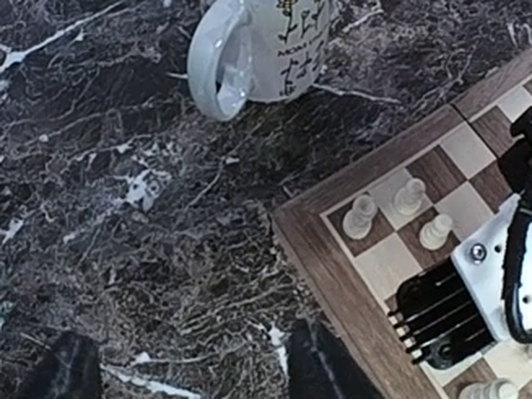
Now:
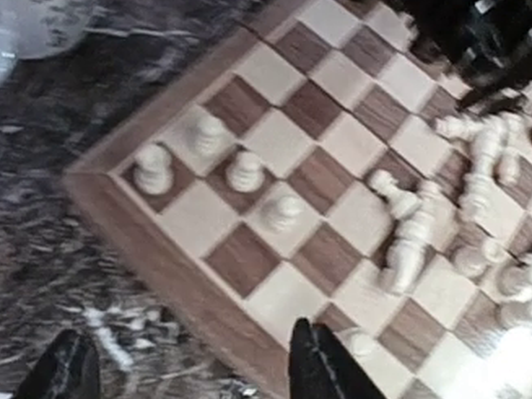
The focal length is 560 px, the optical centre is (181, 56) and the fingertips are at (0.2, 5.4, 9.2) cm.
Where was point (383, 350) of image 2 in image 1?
out of view
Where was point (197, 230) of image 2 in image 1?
[385, 276]
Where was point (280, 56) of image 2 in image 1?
[477, 135]
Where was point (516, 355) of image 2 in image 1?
out of view
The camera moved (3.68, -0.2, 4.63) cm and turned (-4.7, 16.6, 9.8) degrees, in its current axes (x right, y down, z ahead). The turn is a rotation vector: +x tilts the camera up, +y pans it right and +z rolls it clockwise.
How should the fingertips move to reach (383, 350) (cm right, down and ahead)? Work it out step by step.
Match in image 1: out of view, so can't triangulate
Depth by eye ≈ 23.7 cm
Right of the camera ≈ 9.9 cm
Down from the camera ≈ 14.5 cm
From the fingertips = (right, down, depth) - fingertips = (9.9, 14.5, 23.7) - (0.2, 5.4, 9.2) = (9.7, 9.1, 14.5) cm
If I closed now, would that point be between the fingertips? no
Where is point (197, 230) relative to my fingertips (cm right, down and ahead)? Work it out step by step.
Match in image 1: (385, 276)
Lens distortion: too large to triangulate
Depth by eye ≈ 27.0 cm
Right of the camera ≈ 0.8 cm
Down from the camera ≈ 8.7 cm
From the fingertips = (right, down, depth) - fingertips = (0.8, 8.7, 27.0) - (0.2, 5.4, 9.2) = (0.6, 3.3, 17.8) cm
If I closed now, would that point be between the fingertips? no
